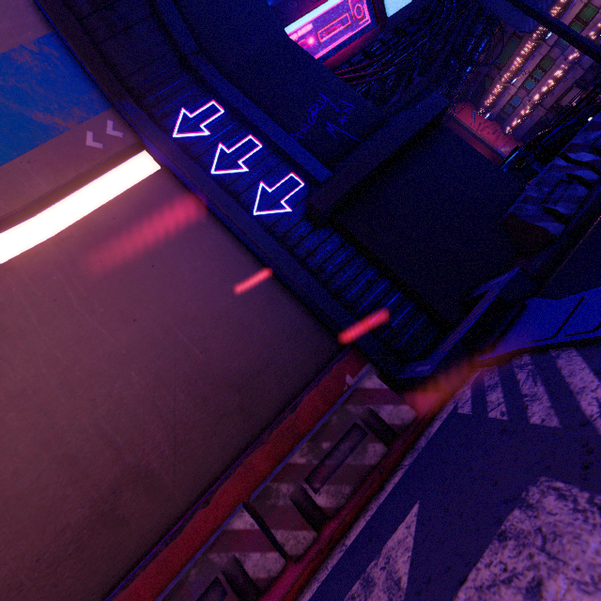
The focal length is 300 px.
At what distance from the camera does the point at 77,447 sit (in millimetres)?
5414

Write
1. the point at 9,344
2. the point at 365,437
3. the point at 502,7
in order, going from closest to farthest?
the point at 365,437, the point at 9,344, the point at 502,7

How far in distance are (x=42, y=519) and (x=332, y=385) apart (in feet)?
17.5

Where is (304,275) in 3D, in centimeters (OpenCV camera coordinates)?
(9, -51, 620)

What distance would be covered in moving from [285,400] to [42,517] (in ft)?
14.5

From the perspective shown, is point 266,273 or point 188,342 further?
point 266,273

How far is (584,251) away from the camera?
4578mm

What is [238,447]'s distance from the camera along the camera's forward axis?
5836 millimetres

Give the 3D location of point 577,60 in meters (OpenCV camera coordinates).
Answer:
(30.86, -26.77, 33.53)

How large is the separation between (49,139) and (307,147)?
19.2 feet

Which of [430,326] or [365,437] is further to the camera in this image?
[430,326]

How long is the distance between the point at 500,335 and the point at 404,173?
4.35 m

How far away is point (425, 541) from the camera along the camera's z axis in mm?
2602

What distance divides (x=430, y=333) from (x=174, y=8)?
30.8 feet

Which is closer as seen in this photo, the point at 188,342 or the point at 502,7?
the point at 188,342

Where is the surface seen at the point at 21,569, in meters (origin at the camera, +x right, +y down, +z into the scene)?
(-4.39, 4.22, 4.72)

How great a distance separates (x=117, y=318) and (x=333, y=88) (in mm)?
7845

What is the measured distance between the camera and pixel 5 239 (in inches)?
267

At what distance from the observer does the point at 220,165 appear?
7070 mm

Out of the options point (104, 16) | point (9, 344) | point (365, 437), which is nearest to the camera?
point (365, 437)

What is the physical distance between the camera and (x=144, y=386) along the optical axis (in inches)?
235

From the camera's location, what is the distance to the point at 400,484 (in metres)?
3.59

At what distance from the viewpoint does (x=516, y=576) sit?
1.84m
